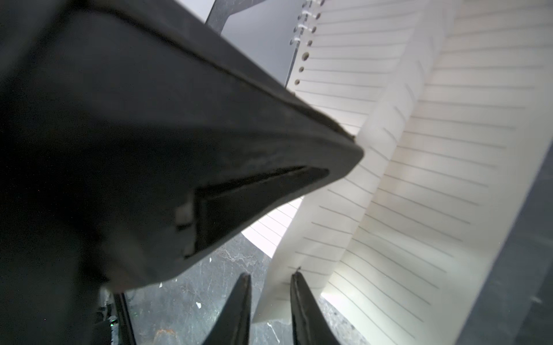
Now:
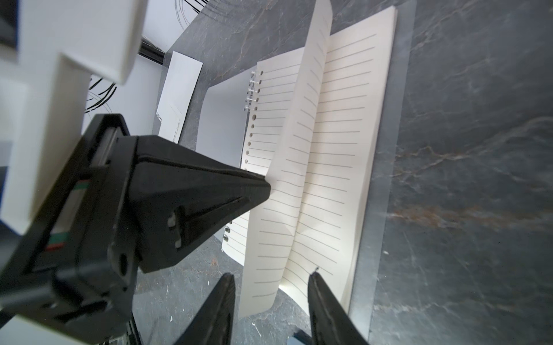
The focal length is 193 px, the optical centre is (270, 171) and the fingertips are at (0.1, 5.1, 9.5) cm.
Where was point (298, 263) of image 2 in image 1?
[358, 271]
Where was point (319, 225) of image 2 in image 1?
[415, 230]
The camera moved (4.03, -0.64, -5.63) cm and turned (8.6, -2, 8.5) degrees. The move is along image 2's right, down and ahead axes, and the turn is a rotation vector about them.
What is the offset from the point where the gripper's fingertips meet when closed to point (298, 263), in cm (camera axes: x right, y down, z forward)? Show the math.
Same point in image 1: (358, 271)
Lens distortion: small
Without the rotation = (358, 271) rotated by (-8.6, 2, -8.5) degrees = (393, 297)
Disparity in x = 393 - 298 = 95 px
Pixels from centre = 393 - 270 = 123 px
Depth = (focal length × move right - pixels from centre × move ahead) / disparity = (193 × 4.03 - 123 × (-5.63)) / 95 = (777.79 - (-692.49)) / 95 = 1470.28 / 95 = 15.5 cm
Right of the camera ≈ 2.2 cm
Down from the camera ≈ 6.9 cm
From the fingertips = (right, down, depth) - fingertips = (2.2, 6.9, 15.5) - (0.1, 5.1, 9.5) = (2.1, 1.8, 6.0) cm
If I closed now, would that point be between the fingertips? no
